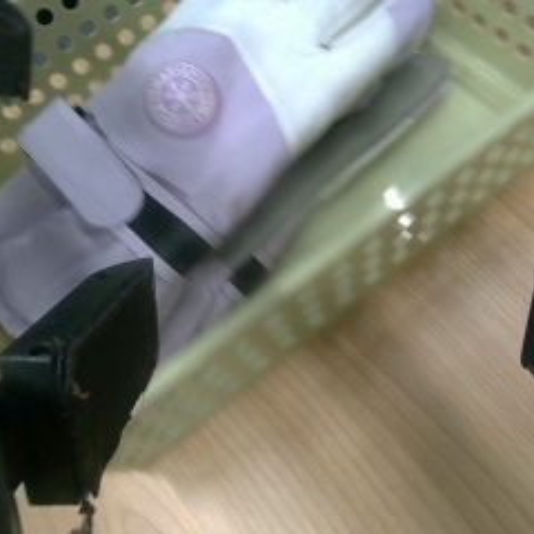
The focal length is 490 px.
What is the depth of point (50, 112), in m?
0.198
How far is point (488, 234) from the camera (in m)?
0.226
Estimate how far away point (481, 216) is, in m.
0.230
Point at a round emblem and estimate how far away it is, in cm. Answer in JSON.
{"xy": [181, 85], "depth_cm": 18.9}
